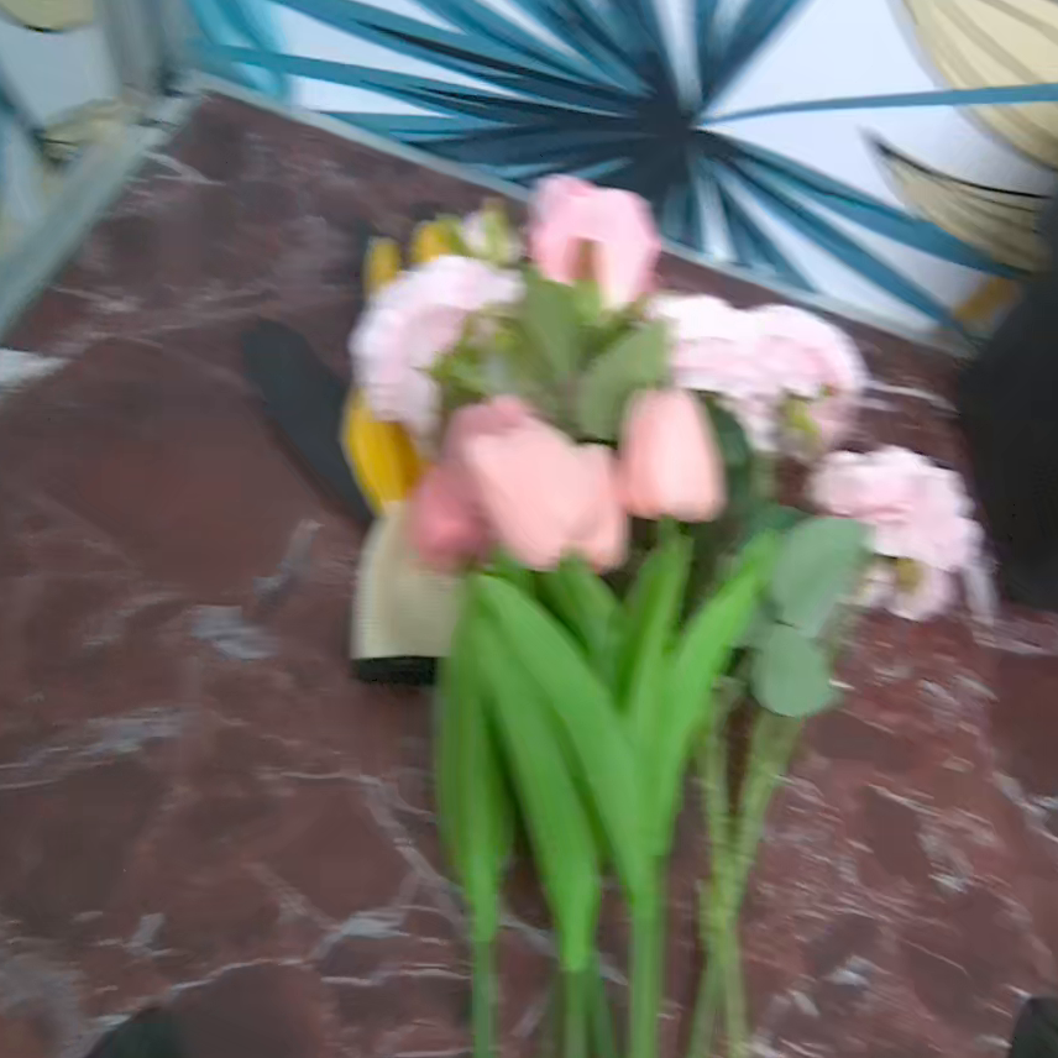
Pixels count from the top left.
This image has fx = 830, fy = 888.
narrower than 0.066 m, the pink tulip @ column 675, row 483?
Yes.
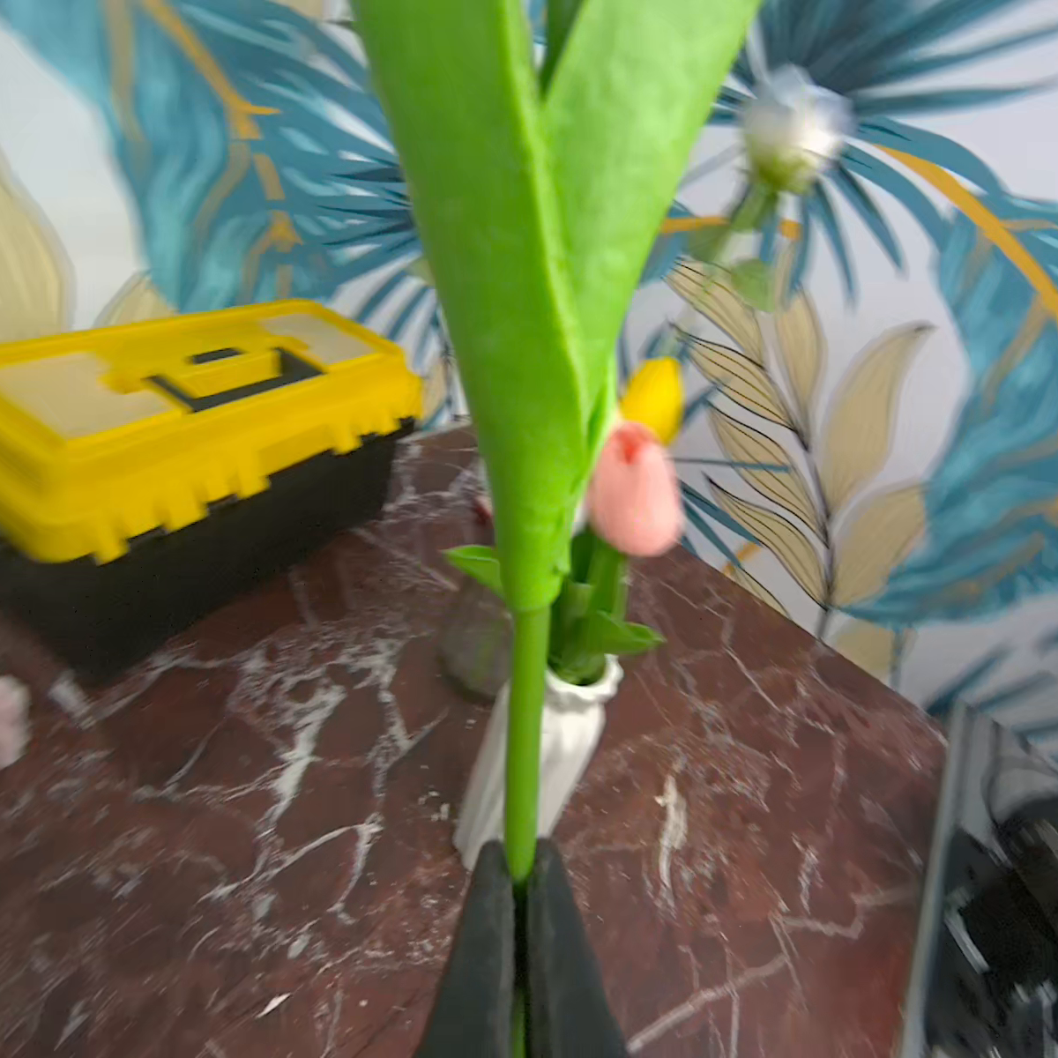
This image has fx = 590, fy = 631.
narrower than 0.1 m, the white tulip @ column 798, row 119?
Yes.
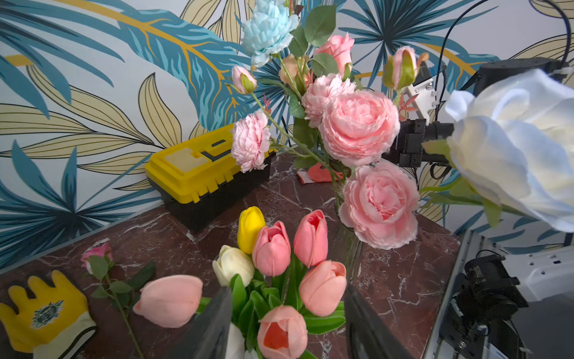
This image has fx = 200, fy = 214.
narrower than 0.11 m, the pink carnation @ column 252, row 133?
Yes.
